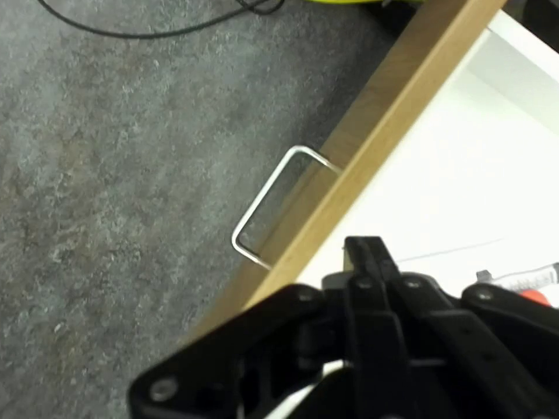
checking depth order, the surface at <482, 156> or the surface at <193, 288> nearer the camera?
The surface at <482, 156> is the nearer one.
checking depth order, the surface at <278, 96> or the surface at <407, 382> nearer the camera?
The surface at <407, 382> is the nearer one.
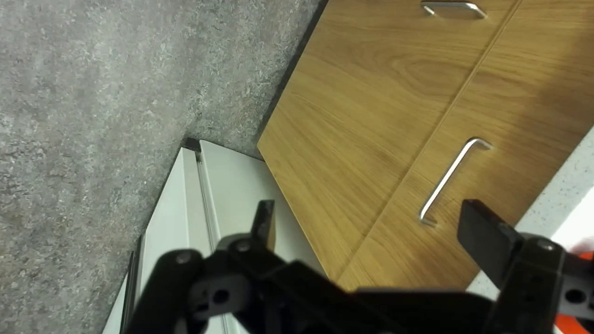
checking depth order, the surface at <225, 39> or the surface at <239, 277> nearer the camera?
The surface at <239, 277> is the nearer one.
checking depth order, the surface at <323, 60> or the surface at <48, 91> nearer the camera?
The surface at <323, 60> is the nearer one.
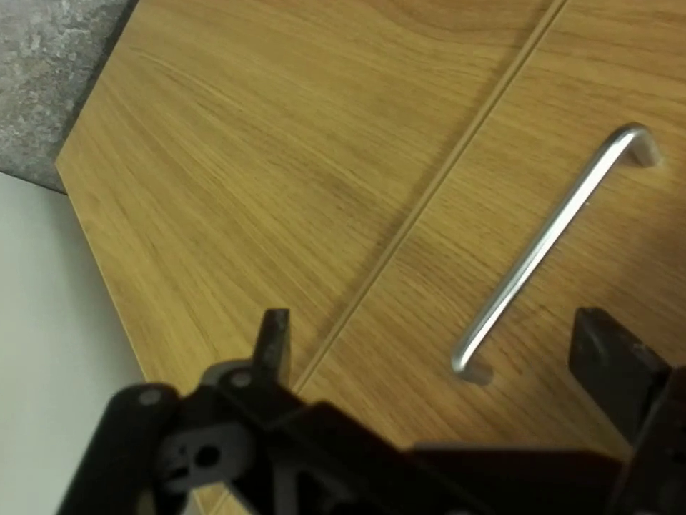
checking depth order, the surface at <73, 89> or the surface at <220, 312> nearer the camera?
The surface at <220, 312> is the nearer one.
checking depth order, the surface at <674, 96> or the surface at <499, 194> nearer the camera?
The surface at <674, 96> is the nearer one.
